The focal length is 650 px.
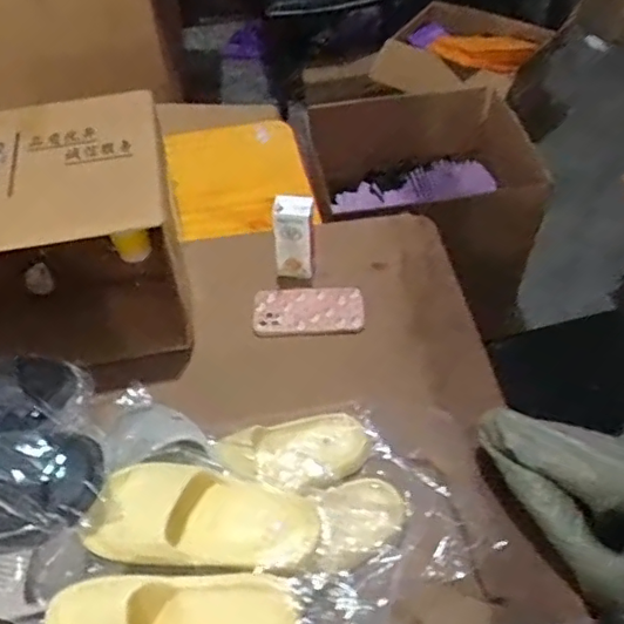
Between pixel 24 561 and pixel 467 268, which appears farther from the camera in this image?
pixel 467 268

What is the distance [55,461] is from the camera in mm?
627

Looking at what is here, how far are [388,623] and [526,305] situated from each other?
1.040 m

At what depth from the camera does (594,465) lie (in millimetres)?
718

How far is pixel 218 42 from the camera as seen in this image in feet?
7.214

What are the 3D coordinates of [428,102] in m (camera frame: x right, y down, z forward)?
(0.246, -0.441, 1.378)

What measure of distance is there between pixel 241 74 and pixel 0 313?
153.5cm

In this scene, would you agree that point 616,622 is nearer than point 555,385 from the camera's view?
Yes

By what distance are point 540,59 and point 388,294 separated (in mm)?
1343

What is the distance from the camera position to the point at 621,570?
69.5 cm

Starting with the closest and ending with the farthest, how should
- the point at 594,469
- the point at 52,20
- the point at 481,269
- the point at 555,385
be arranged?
the point at 594,469 < the point at 555,385 < the point at 481,269 < the point at 52,20

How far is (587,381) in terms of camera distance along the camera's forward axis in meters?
1.206

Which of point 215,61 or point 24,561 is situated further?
point 215,61

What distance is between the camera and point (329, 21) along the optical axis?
80.51 inches

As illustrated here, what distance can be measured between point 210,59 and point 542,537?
1970 millimetres

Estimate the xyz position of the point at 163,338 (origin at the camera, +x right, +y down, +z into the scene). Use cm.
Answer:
(-20.7, 3.7, 91.3)

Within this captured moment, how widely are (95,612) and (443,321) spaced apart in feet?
1.916

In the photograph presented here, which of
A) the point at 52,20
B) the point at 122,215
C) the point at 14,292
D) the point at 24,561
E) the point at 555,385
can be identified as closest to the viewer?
the point at 24,561

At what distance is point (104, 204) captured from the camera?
858 mm

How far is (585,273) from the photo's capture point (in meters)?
1.521

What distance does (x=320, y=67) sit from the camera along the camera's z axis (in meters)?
2.195

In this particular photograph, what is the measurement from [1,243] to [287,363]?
0.415 m

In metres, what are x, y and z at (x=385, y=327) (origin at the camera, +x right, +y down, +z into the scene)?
(0.107, 0.023, 0.953)
